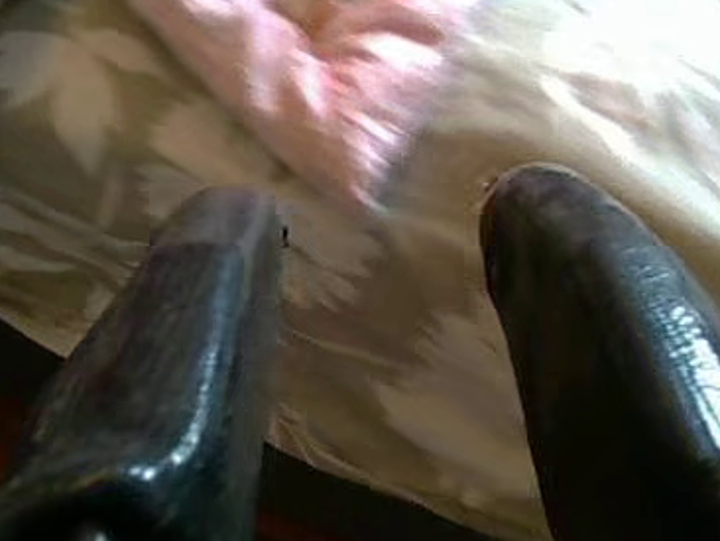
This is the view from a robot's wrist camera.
The distance from the camera to the point at (423,124) is 299 millimeters.
The Euclidean distance from the point at (536,89) to the point at (423,124) measures 47 millimeters.
Measured from the camera, the point at (634,36) is 322 millimeters away.
